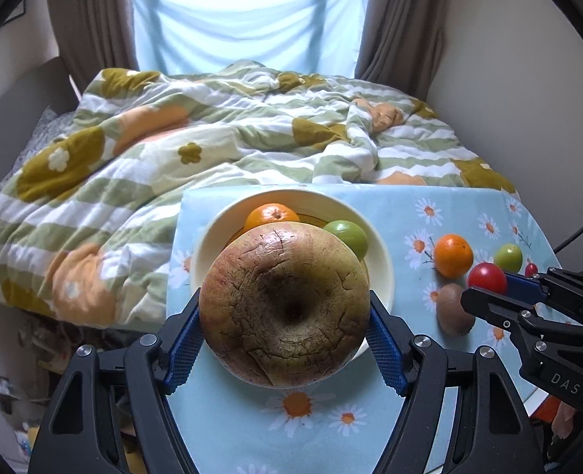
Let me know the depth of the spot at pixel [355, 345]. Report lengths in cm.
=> About 8.3 cm from the camera.
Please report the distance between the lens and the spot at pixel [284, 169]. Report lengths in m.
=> About 0.607 m from the camera.
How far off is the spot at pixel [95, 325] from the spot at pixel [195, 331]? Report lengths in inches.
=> Somewhere around 21.8 in.
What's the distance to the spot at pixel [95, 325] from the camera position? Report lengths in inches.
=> Looks like 15.8 in.
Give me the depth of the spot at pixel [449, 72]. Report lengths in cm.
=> About 87.1 cm from the camera.
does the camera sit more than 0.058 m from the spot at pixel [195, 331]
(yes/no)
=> yes
